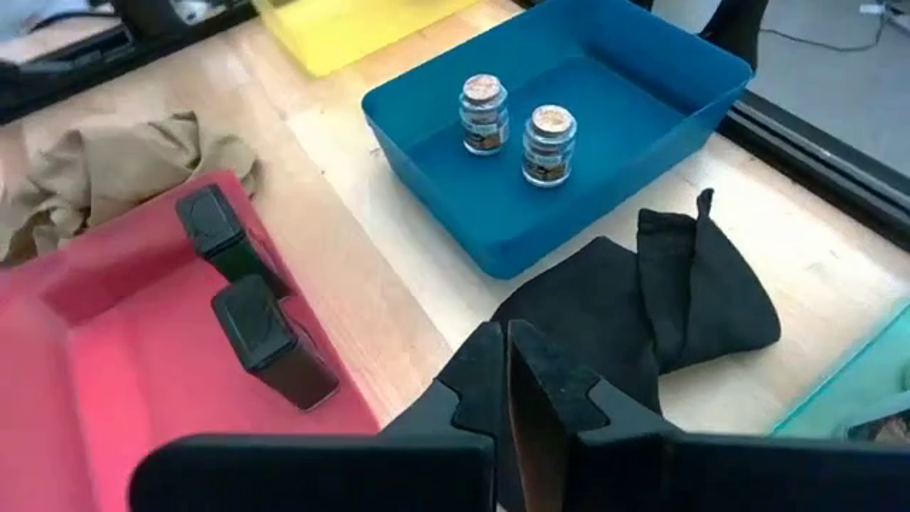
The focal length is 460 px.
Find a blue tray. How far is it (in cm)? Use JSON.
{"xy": [589, 56], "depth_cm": 46.3}
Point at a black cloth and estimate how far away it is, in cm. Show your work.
Position in the image: (649, 312)
Edges: (593, 241), (672, 370)
Apparent size = √((672 - 593)² + (370 - 241)²) = 151 px
Physical size ≈ 9.3 cm
Distance from the camera = focal length × physical size / apparent size = 460 × 9.3 / 151 = 28.3 cm
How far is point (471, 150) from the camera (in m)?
0.407
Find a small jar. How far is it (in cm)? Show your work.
Position in the image: (548, 128)
Edges: (546, 187), (551, 106)
Apparent size = √((551 - 546)² + (187 - 106)²) = 81 px
Physical size ≈ 6.3 cm
Distance from the camera = focal length × physical size / apparent size = 460 × 6.3 / 81 = 35.8 cm
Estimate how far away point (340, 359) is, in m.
0.320
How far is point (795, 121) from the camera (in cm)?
144.5
